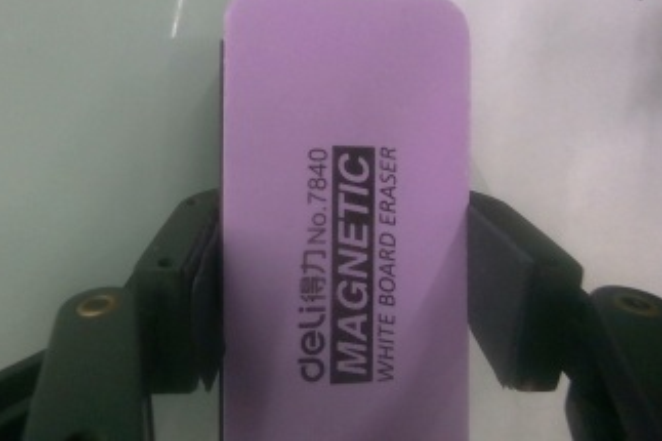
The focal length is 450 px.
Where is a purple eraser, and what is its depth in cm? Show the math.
Position in the image: (347, 56)
Edge pixels: (222, 212), (464, 212)
Size in the image = 464 - 222 = 242 px
True size ≈ 4.8 cm
Distance = focal length * true size / size in the image = 450 * 4.8 / 242 = 8.9 cm
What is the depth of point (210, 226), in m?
0.086
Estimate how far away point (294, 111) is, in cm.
8.6
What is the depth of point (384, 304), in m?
0.087
